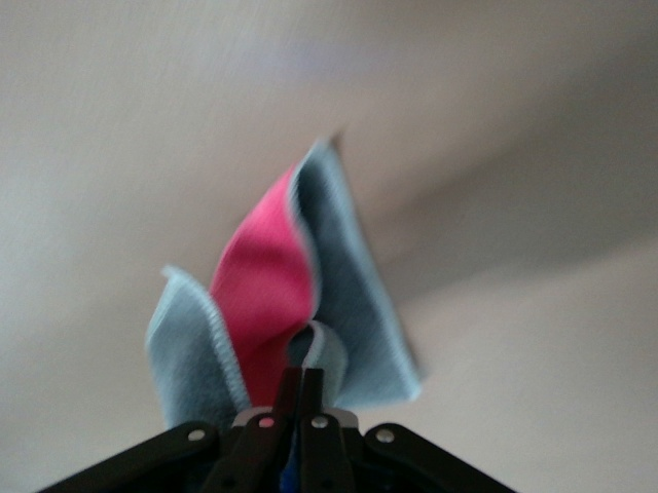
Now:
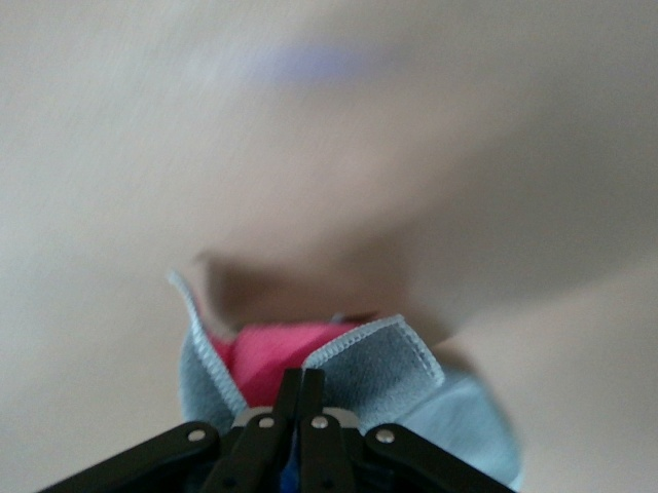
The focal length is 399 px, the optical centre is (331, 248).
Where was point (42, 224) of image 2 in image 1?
[53, 136]
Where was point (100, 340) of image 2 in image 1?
[117, 252]
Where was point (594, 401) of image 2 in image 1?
[607, 334]
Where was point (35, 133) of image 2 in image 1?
[33, 40]
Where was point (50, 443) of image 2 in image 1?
[88, 344]
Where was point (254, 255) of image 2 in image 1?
[252, 169]
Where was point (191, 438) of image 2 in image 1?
on the gripper
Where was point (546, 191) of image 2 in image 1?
[563, 98]
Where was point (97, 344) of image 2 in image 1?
[115, 256]
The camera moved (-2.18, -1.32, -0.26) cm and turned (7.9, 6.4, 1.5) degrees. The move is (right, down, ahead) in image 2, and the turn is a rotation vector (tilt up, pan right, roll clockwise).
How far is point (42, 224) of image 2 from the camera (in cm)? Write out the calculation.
In image 1: (53, 136)
Lens distortion: small
Without the rotation = (53, 136) rotated by (-7.9, -6.4, -1.5) degrees = (-12, 194)
Disparity in x = -12 − 42 = -54 px
Pixels from centre = -12 − 331 = -343 px
Depth = (focal length × move right − pixels from centre × move ahead) / disparity = (399 × (-2.18) − (-343) × (-0.26)) / (-54) = (-869.82 − 89.18) / (-54) = -959 / (-54) = 17.8 cm
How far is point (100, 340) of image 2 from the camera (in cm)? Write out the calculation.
In image 1: (117, 252)
Lens distortion: small
Without the rotation = (117, 252) rotated by (-7.9, -6.4, -1.5) degrees = (53, 317)
Disparity in x = 53 − 100 = -47 px
Pixels from centre = 53 − 331 = -278 px
Depth = (focal length × move right − pixels from centre × move ahead) / disparity = (399 × (-2.18) − (-278) × (-0.26)) / (-47) = (-869.82 − 72.28) / (-47) = -942.1 / (-47) = 20.0 cm
